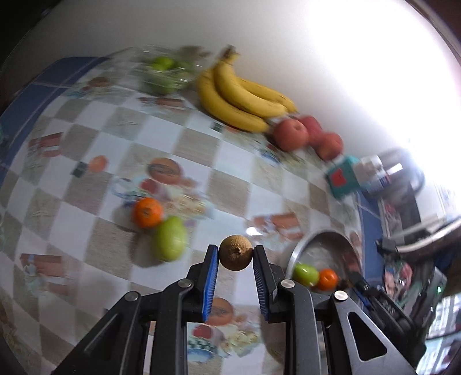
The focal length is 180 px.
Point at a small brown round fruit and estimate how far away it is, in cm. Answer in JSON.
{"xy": [236, 250], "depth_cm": 11.8}
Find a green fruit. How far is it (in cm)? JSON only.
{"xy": [168, 245], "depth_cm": 17.5}
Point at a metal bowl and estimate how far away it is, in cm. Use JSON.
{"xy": [322, 249], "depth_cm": 30.8}
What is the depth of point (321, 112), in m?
0.392
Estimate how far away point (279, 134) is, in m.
0.330
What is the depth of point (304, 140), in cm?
32.9
